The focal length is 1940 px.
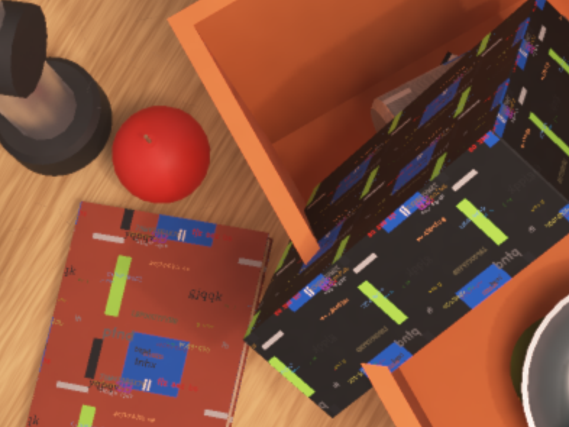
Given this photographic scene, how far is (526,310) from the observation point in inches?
46.37

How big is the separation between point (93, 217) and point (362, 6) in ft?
0.78

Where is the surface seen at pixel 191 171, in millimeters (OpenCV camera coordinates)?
(-57, -26, 1201)

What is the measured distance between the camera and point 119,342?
1.21 metres

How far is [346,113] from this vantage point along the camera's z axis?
1.23 meters

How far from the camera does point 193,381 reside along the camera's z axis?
3.914ft

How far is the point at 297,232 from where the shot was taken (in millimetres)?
990

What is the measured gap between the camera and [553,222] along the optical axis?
2.946ft

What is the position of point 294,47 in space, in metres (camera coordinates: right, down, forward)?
(0.006, -0.096, 1.121)

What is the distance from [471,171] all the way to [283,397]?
34.0 centimetres

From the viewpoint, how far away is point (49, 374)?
1.21 m

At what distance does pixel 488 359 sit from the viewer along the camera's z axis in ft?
3.85
